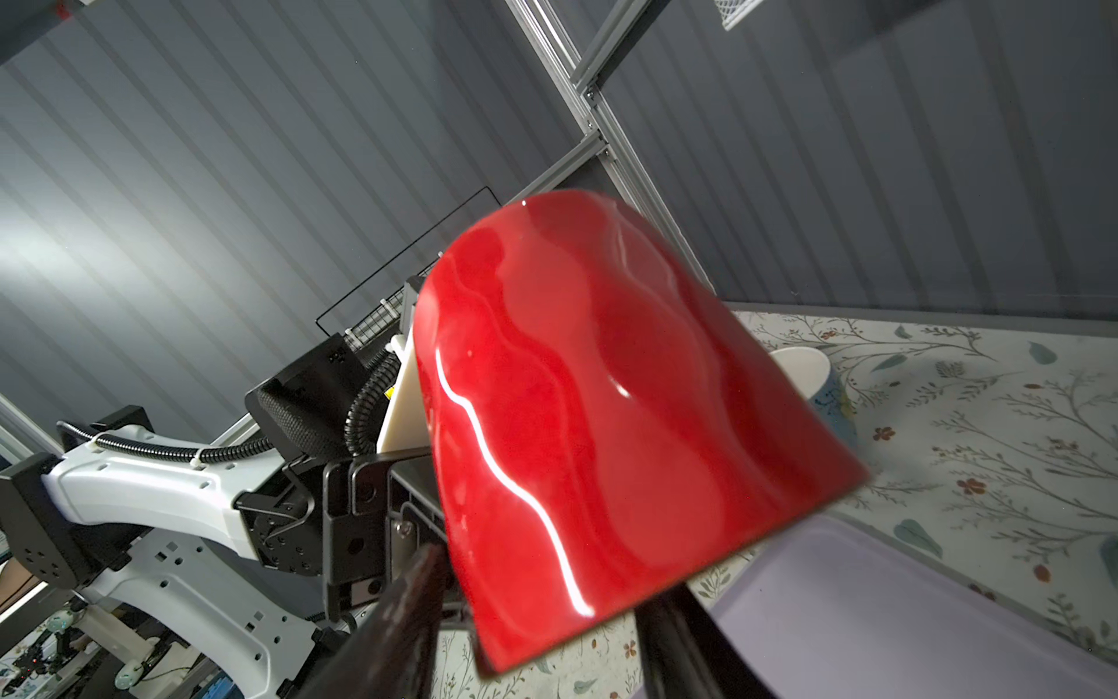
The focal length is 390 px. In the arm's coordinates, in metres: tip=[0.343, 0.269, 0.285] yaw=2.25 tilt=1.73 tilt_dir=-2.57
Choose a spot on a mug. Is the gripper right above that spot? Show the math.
Mug: at (805, 365)
Where the gripper would land: (534, 564)
Error right in the picture ≈ 0.175 m
Error up in the picture ≈ 0.243 m
Picture right, in the arm's axes = (cos(yaw), sin(yaw)) = (cos(2.25), sin(2.25)) = (-0.628, 0.778)
Picture up, in the arm's axes = (-sin(yaw), cos(yaw)) = (-0.778, -0.628)
Move = error right × picture right + error up × picture up = 0.175 × (-0.628, 0.778) + 0.243 × (-0.778, -0.628) = (-0.299, -0.016) m
Target = tip + move = (0.343, 0.269) + (-0.299, -0.016) = (0.044, 0.253) m
Distance to move = √((-0.299)² + (-0.016)²) = 0.299 m
Lined up (within 0.02 m)? 0.299 ≥ 0.02, so no
